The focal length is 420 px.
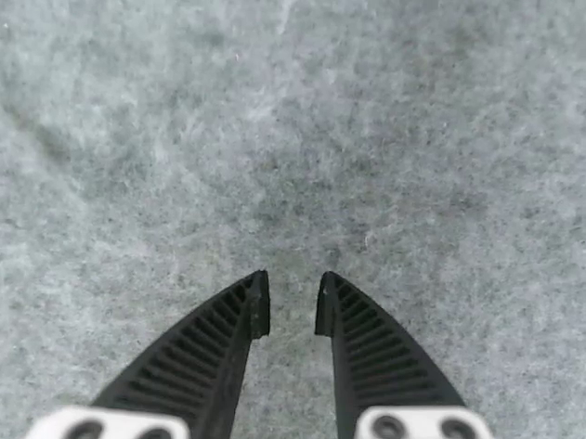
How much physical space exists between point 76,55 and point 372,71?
0.093 m

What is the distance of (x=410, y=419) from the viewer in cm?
7.2

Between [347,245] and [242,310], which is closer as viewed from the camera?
[242,310]

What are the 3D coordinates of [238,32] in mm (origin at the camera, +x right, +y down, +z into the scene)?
(-17, -59, 133)

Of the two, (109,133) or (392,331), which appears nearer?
(392,331)

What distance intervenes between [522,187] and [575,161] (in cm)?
2.1

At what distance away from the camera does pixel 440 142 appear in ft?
0.457

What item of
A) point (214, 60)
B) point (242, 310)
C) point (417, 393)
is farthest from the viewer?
point (214, 60)

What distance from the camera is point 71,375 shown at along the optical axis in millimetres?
141

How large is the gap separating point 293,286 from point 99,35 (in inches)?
3.93

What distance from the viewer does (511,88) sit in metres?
0.139

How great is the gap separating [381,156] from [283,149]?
33 millimetres

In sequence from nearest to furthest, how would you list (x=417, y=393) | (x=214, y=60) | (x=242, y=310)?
(x=417, y=393)
(x=242, y=310)
(x=214, y=60)

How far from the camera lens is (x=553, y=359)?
0.488ft

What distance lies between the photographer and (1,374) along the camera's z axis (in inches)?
5.48

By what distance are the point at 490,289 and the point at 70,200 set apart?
0.143m

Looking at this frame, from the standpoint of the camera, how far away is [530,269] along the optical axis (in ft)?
0.477

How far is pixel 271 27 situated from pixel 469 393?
5.57 inches

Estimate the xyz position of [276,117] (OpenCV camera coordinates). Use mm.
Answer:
(-5, -33, 136)

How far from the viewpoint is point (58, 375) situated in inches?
5.53

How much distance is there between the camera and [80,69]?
0.432 ft

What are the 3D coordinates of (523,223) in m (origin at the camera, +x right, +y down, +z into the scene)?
(0.080, 0.001, 0.144)

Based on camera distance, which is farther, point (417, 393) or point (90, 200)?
point (90, 200)
